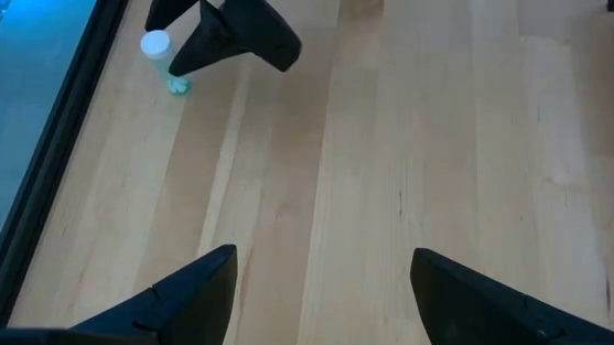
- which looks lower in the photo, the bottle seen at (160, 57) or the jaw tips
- The jaw tips
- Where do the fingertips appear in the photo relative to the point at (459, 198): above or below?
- Below
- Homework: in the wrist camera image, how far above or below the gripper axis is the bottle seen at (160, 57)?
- 6.8 cm up
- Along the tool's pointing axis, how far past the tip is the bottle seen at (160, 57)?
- Approximately 23.8 cm
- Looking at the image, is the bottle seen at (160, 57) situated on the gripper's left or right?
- Left
